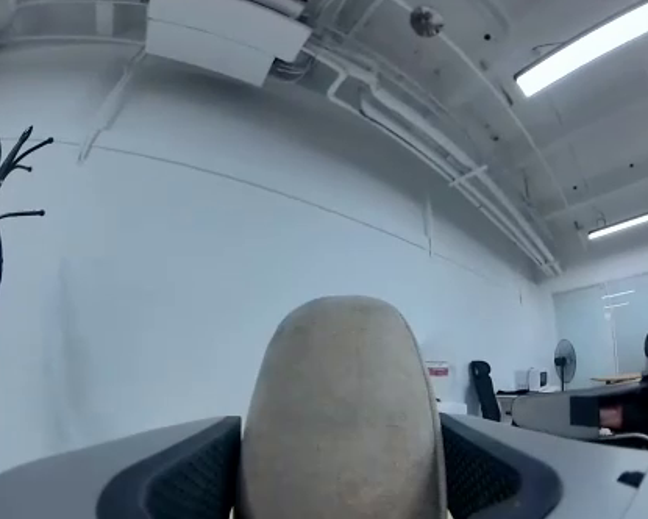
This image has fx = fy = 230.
### For this image, determine the depth of point (452, 238). Measure in feet.
8.5 feet

### What's the distance from my viewpoint to point (466, 335) (feet)?
7.2 feet

### Estimate the distance from the camera to point (128, 236). Measure in feet.
3.6 feet

